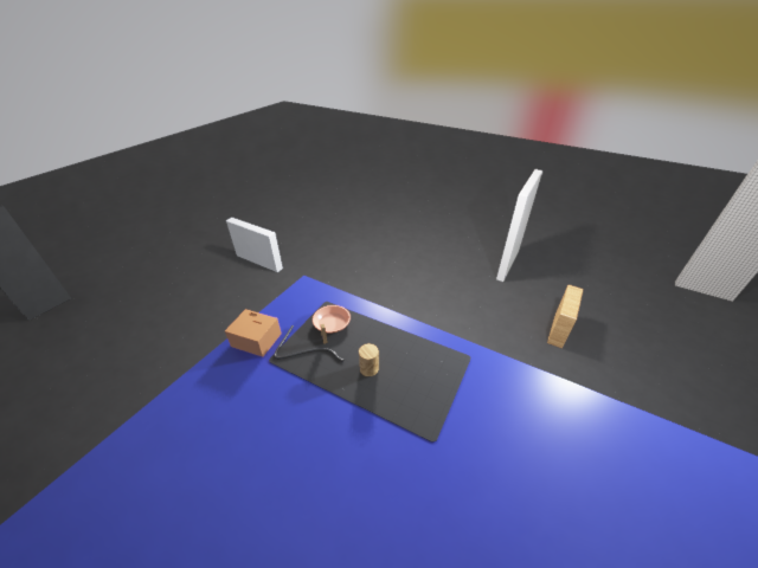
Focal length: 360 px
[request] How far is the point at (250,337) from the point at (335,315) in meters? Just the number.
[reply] 0.23
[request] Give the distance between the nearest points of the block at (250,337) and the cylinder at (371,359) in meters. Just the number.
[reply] 0.24
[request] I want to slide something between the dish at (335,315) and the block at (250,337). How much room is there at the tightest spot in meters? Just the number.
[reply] 0.09
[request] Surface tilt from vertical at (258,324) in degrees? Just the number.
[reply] 89
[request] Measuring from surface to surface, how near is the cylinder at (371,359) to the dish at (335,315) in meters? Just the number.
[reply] 0.11
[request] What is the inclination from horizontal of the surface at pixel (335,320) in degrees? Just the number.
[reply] 1
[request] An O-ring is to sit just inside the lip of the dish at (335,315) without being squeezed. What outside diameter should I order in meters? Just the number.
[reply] 0.09
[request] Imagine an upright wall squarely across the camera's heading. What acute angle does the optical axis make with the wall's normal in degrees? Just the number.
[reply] 39
